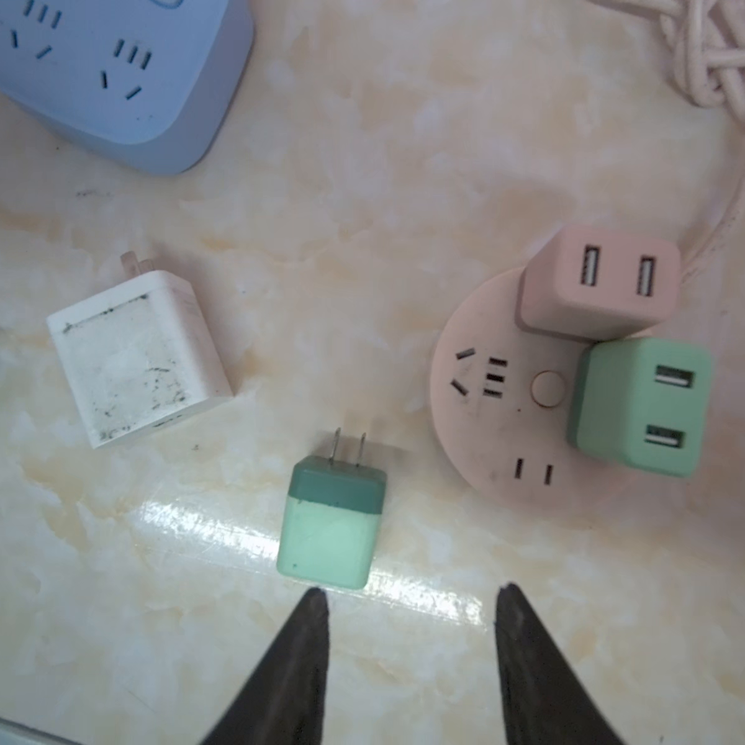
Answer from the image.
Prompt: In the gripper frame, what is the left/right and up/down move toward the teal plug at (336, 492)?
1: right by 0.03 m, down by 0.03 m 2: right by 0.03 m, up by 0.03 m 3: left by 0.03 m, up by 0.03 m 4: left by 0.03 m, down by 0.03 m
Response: 4

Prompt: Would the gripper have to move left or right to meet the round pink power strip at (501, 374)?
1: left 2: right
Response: 2

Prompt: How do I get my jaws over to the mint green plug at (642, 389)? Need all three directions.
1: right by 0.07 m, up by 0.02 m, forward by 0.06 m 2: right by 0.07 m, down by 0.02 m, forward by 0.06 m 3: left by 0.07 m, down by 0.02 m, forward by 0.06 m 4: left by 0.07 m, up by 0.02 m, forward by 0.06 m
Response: 1

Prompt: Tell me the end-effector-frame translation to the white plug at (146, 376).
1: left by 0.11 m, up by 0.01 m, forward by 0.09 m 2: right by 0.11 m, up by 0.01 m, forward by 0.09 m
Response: 1

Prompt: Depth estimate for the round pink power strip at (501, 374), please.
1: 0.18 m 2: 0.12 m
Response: 1

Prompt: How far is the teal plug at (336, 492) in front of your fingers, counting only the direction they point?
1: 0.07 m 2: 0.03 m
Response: 1

